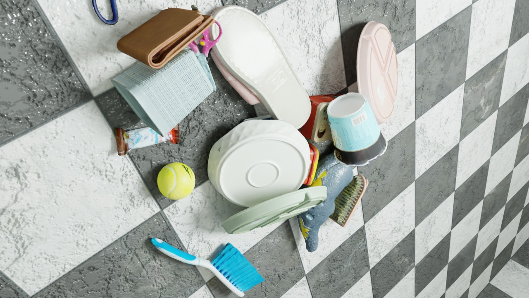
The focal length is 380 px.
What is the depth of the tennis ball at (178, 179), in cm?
66.8
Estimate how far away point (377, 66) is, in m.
0.826
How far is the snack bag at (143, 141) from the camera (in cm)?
62.5
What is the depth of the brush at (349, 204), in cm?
102.5
